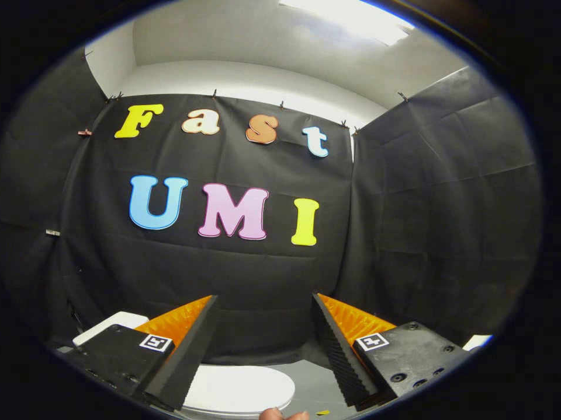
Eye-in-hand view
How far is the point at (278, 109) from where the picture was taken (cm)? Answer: Depth: 123.7 centimeters.
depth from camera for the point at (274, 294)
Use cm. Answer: It's roughly 95.0 centimeters from the lens.
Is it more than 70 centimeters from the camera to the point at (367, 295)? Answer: Yes.
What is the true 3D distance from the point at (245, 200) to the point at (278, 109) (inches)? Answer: That's roughly 33.3 inches.
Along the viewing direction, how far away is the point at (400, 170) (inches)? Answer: I'd say 34.0 inches.
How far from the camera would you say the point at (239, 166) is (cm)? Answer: Estimated at 103.5 centimeters.
